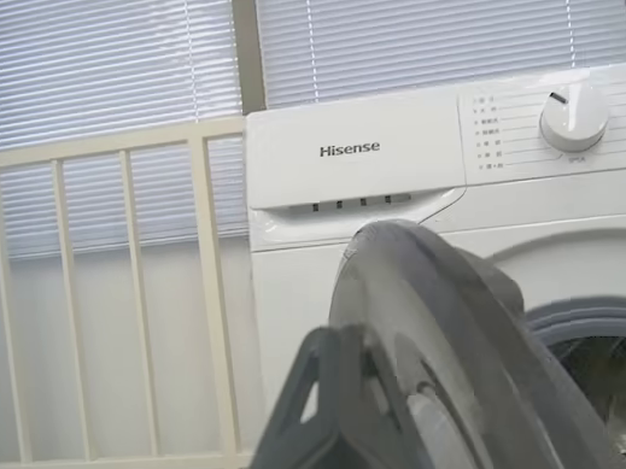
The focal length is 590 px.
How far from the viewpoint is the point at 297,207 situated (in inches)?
20.45

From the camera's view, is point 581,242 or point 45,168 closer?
point 581,242

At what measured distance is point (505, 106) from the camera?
48.7 cm

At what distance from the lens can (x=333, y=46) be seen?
1.24m

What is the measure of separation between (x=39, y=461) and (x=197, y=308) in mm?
503

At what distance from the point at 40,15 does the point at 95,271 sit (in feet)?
1.94

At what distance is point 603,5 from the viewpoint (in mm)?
1132

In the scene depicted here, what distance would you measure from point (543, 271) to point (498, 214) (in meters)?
0.06

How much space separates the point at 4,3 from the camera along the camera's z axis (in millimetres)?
1374

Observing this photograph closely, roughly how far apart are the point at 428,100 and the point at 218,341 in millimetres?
815

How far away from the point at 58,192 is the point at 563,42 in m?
1.06

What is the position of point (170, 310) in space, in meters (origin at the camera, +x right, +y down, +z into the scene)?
(-0.294, 0.159, 1.265)

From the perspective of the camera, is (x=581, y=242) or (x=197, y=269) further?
(x=197, y=269)

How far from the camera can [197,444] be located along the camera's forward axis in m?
1.28

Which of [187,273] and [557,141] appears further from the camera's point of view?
[187,273]

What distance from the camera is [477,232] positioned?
49.0cm

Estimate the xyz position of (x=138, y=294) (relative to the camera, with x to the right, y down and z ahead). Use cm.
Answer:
(-36.1, 12.6, 126.5)

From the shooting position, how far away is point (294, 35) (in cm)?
125.9

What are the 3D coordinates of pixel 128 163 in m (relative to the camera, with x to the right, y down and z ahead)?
(-0.366, -0.141, 1.217)

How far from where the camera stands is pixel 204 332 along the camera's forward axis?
125.2 cm

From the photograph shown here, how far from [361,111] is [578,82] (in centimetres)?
17.9
